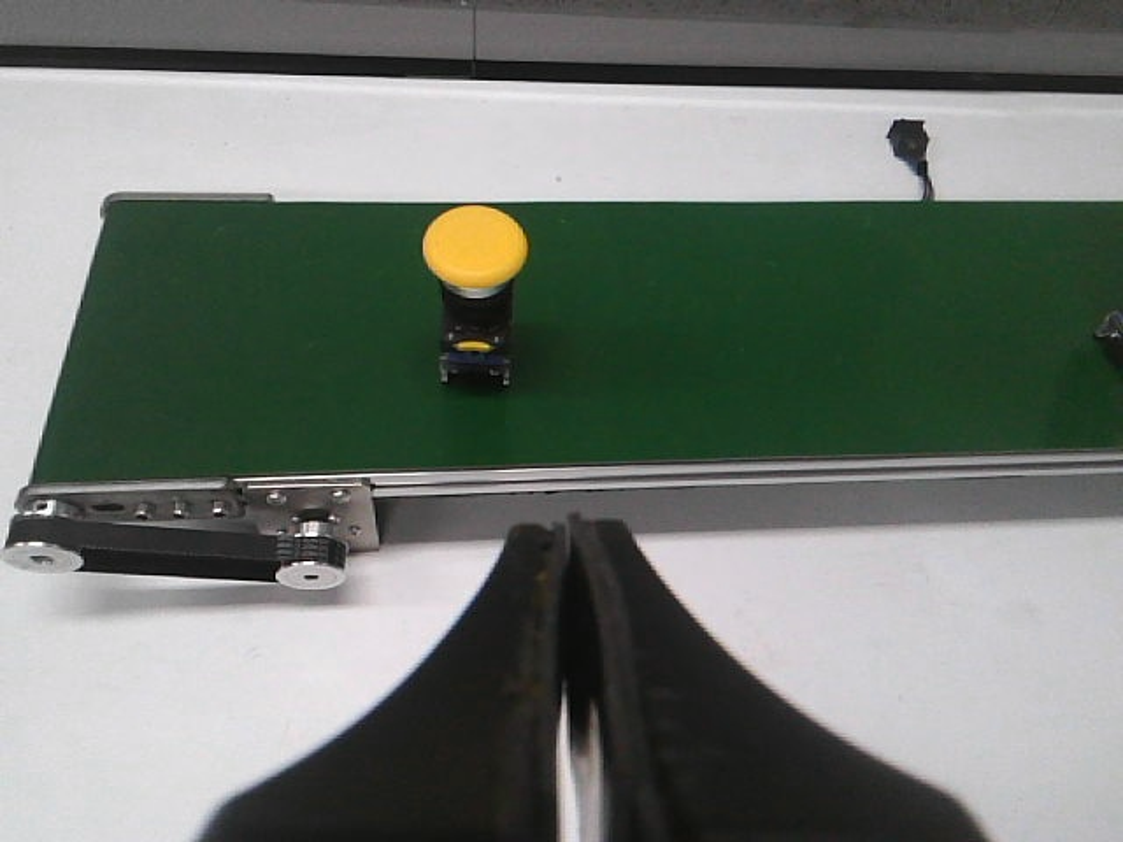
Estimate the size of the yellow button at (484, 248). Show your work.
True span: about 3.6 cm
Endpoints: (423, 248), (527, 248)
Span in the image = 527 - 423 = 104 px
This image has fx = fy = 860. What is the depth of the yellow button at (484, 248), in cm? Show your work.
Depth = focal length * true span / span in the image = 860 * 3.6 / 104 = 29.8 cm
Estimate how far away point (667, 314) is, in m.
0.395
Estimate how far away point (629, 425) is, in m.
0.361
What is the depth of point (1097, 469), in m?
0.380
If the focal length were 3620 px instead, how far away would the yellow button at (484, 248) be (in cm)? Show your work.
Depth = focal length * true span / span in the image = 3620 * 3.6 / 104 = 125.3 cm
